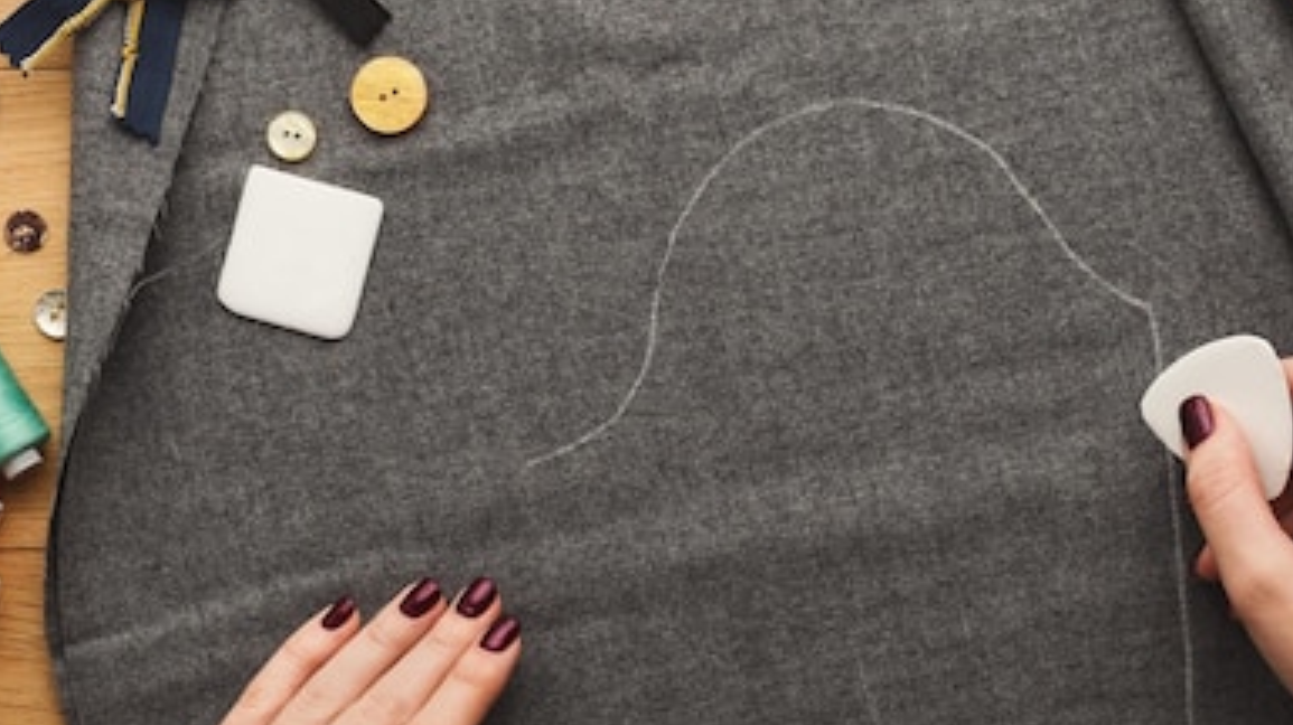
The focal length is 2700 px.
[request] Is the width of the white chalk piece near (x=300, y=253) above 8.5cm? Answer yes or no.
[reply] no
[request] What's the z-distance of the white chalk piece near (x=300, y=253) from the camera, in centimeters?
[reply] about 77.8cm
